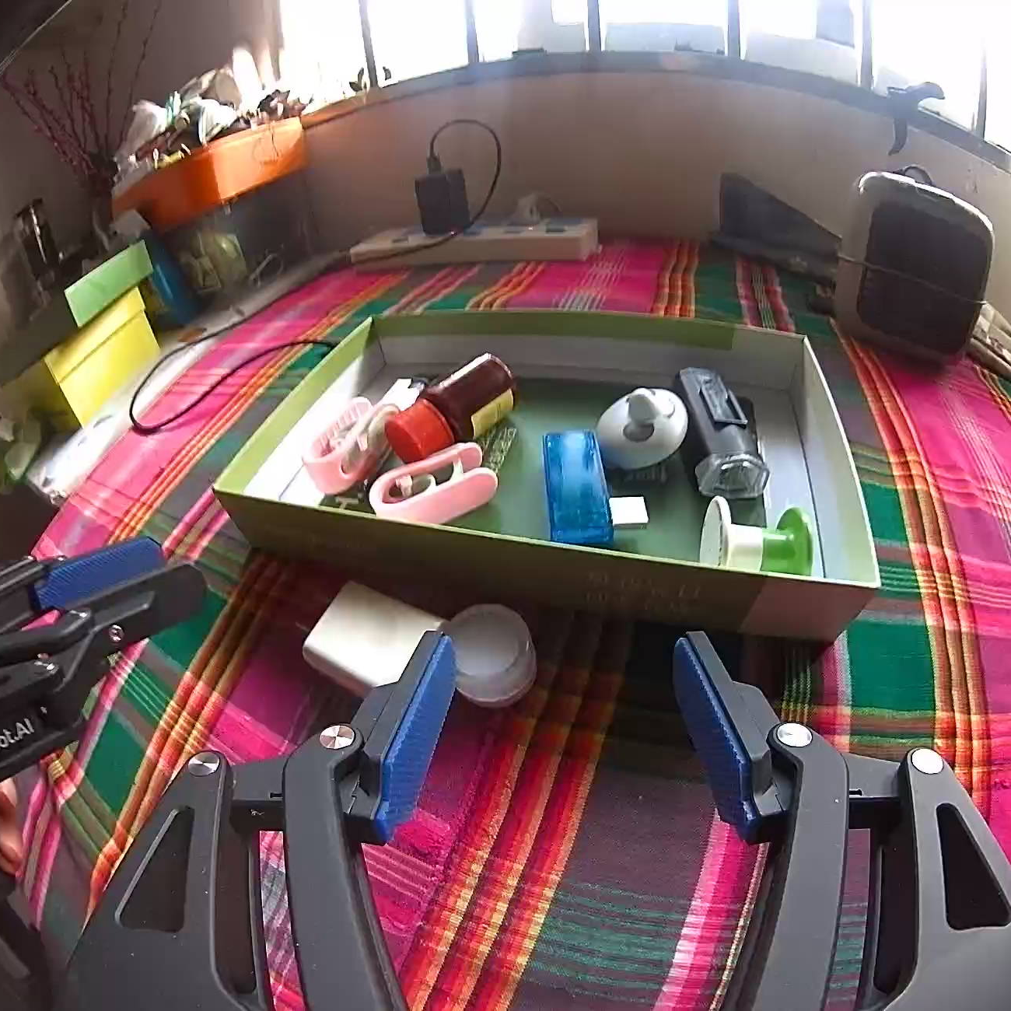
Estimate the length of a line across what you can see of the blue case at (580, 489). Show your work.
Actual size ≈ 2.2 cm
Edges: (545, 492), (608, 487)
Size in pixels = √((608 - 545)² + (492 - 487)²) = 63 px
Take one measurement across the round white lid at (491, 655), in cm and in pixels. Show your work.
Actual size ≈ 3.1 cm
Edges: (478, 604), (505, 705)
Size in pixels = √((505 - 478)² + (705 - 604)²) = 105 px
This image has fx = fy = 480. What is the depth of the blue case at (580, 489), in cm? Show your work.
Distance from the camera = focal length × actual size / size in pixels = 480 × 2.2 / 63 = 16.8 cm
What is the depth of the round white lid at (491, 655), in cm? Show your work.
Distance from the camera = focal length × actual size / size in pixels = 480 × 3.1 / 105 = 14.2 cm
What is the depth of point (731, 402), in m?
0.19
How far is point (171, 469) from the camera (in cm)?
22.9
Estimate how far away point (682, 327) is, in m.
0.22
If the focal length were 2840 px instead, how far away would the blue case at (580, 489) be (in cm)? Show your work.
Distance from the camera = focal length × actual size / size in pixels = 2840 × 2.2 / 63 = 99.2 cm
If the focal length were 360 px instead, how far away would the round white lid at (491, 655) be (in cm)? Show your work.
Distance from the camera = focal length × actual size / size in pixels = 360 × 3.1 / 105 = 10.6 cm
